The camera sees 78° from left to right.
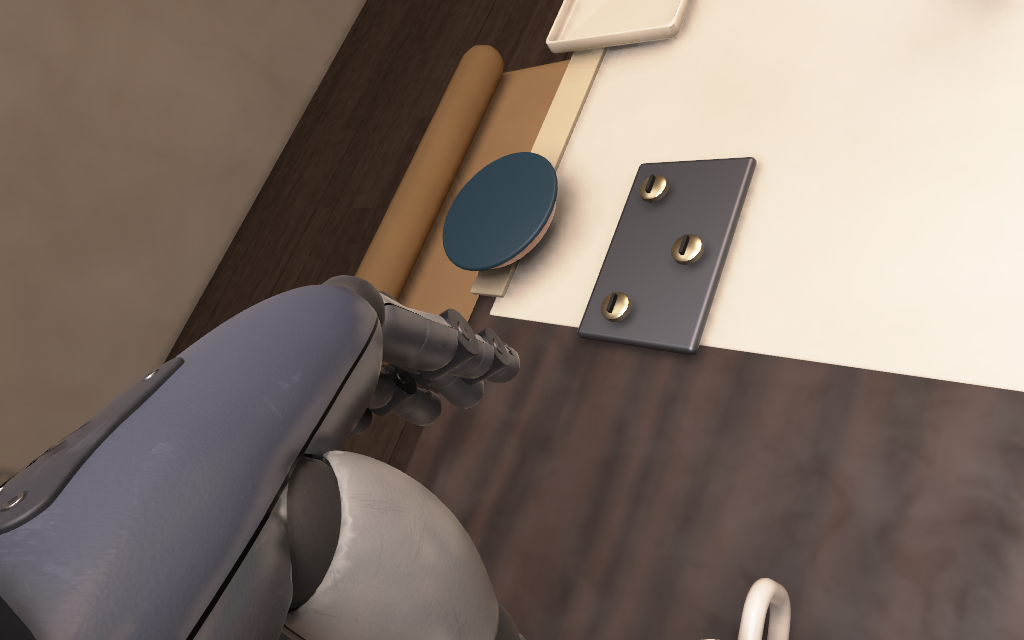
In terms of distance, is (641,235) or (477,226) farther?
(477,226)

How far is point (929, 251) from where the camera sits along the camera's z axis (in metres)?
0.418

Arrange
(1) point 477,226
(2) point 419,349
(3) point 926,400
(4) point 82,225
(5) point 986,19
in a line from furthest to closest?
(4) point 82,225 → (1) point 477,226 → (5) point 986,19 → (3) point 926,400 → (2) point 419,349

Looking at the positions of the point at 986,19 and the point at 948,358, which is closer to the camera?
the point at 948,358

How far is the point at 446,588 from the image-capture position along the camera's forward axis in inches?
3.97

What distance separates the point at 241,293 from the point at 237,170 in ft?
2.160

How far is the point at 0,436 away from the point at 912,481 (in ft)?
9.781

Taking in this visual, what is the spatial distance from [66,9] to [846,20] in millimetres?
2861

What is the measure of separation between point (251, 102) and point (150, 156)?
0.533 m

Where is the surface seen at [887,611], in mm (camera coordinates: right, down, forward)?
(206, 160, 348)

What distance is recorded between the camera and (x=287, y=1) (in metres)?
3.037

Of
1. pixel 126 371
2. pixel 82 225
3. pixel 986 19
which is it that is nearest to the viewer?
pixel 986 19

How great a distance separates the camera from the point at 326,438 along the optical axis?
0.338ft

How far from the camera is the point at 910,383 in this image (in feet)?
1.283

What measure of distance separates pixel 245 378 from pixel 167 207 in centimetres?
305.2

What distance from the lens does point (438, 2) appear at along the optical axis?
2840 mm

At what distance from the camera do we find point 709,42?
62.3cm

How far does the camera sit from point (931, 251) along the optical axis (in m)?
0.418

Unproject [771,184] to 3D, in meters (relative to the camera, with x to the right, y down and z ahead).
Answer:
(0.208, -0.109, 0.511)

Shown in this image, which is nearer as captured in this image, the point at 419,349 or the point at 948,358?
the point at 419,349

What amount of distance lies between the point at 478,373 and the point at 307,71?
3359 mm

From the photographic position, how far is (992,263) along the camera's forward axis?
394 millimetres

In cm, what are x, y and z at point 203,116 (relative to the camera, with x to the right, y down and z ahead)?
(-136.4, -90.0, 281.0)
